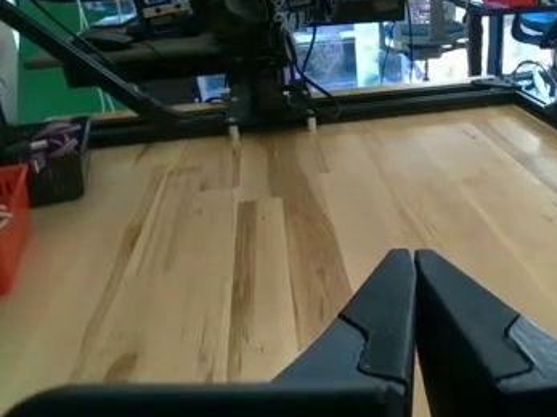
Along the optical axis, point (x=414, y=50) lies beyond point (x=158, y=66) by one hundred eighty-four centimetres.
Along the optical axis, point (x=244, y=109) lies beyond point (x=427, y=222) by thirty centimetres.
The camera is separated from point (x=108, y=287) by forty-four centimetres.
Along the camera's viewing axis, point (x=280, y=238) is forty-seven centimetres out.
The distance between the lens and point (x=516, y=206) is forty-six centimetres.
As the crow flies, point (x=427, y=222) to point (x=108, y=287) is twenty-seven centimetres.
